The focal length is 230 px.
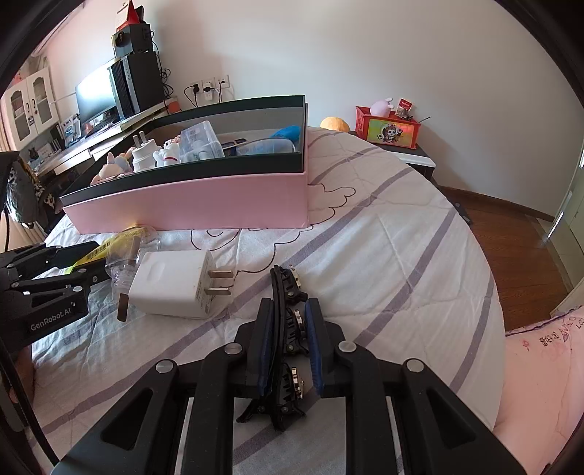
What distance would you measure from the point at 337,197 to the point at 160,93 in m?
1.404

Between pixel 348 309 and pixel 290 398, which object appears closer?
pixel 290 398

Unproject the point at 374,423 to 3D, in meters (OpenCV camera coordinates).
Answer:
(0.022, 0.044, 0.041)

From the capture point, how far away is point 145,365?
98mm

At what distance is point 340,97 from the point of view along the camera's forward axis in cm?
102.3

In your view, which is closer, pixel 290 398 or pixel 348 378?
pixel 348 378

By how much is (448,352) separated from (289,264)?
0.110m

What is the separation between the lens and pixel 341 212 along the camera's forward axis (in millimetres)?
171

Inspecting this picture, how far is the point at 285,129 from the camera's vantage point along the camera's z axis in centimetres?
25.8

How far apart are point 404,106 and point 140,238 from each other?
4.552ft

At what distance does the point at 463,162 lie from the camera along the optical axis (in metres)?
1.142

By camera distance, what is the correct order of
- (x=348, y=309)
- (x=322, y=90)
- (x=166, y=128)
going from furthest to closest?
(x=322, y=90) > (x=166, y=128) > (x=348, y=309)

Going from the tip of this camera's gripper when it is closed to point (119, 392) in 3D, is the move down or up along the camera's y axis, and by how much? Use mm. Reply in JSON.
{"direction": "down", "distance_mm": 46}

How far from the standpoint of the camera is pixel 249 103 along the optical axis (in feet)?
0.940

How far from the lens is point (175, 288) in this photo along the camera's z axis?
4.44 inches

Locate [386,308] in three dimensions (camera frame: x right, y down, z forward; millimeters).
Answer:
(55, 32, 114)

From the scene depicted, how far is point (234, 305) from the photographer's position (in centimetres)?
12.4

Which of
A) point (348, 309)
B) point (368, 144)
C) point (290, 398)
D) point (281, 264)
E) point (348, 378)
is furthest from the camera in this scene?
point (368, 144)

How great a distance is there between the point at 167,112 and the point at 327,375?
1.461 m

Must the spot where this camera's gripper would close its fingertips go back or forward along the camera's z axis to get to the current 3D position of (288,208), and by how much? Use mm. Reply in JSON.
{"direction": "forward", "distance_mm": 23}

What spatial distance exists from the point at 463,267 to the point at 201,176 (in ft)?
0.639

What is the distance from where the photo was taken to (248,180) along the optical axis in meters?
0.138

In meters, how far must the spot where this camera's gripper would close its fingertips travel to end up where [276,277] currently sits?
0.023

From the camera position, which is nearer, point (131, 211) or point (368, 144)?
point (131, 211)

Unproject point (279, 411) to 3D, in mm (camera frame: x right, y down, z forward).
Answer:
(-3, 70, 80)

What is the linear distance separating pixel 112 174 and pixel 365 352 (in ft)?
0.960

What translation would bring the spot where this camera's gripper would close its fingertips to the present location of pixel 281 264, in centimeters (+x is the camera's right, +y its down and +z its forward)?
(-0.5, -2.8, 1.2)
